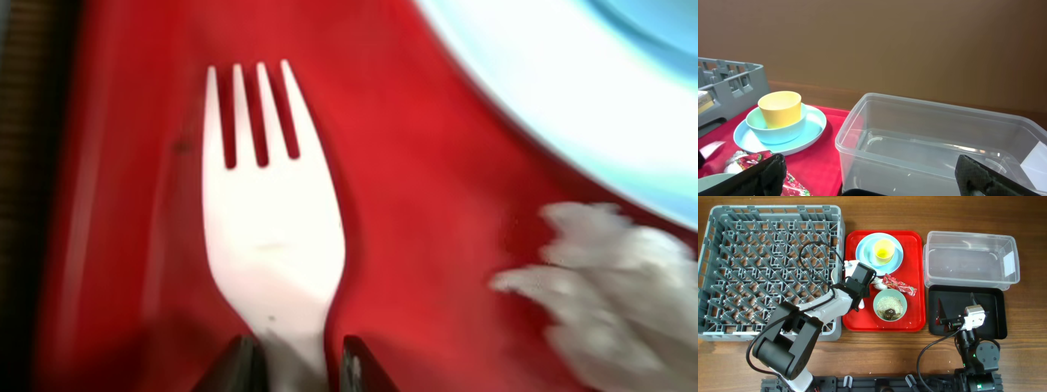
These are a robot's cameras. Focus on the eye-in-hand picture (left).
Question: How far left/right must the TCP travel to sit in line with the crumpled tissue at [642, 315]? Use cm.
Answer: Something like 6.1 centimeters right.

Question: Does the hand have to go higher or lower in its camera image to point at the crumpled tissue at [642, 315]?
Answer: Nudge it up.

